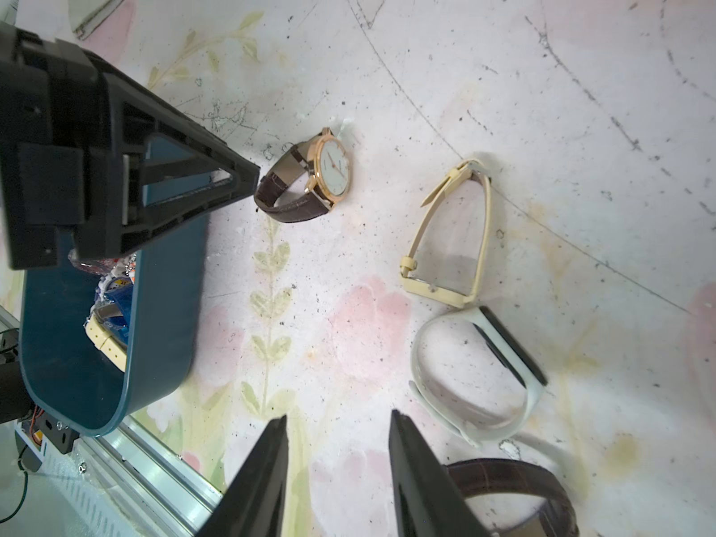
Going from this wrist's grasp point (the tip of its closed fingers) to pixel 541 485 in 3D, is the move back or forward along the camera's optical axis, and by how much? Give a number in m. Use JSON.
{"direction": "forward", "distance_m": 0.056}

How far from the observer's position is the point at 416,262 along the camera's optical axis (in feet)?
0.584

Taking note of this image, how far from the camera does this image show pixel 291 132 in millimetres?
231

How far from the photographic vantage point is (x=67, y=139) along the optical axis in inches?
3.85

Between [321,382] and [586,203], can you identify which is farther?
[321,382]

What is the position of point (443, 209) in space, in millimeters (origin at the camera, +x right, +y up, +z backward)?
(52, 34, -191)

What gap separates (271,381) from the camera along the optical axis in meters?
0.233

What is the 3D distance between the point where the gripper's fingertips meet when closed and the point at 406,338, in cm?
10.8

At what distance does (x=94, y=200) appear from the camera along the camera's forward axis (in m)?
0.106

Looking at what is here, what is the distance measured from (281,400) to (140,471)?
0.620ft

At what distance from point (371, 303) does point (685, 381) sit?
0.506 ft

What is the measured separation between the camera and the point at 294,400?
0.225m

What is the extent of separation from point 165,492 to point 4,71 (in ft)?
1.064

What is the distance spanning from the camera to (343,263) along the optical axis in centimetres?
21.4

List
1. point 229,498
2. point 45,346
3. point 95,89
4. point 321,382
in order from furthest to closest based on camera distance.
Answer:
point 45,346, point 321,382, point 95,89, point 229,498

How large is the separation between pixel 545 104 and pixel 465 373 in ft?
0.488

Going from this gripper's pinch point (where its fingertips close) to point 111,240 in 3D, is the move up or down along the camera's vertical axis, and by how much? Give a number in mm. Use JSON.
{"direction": "up", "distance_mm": 60}

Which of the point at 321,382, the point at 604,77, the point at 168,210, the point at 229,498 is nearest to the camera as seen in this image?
the point at 229,498

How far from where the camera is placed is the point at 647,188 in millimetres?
158

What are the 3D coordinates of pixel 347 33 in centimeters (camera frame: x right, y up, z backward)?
(-0.9, 16.0, -21.6)

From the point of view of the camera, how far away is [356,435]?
20.8cm

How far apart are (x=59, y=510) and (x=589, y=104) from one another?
598 millimetres

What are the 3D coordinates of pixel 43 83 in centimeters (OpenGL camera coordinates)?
(-9.3, 5.1, -8.1)

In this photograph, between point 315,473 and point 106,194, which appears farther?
point 315,473

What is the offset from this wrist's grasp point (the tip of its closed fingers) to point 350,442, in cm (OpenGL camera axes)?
(0.1, -6.3, -11.3)

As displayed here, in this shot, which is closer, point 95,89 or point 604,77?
point 95,89

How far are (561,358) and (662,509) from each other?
0.072 meters
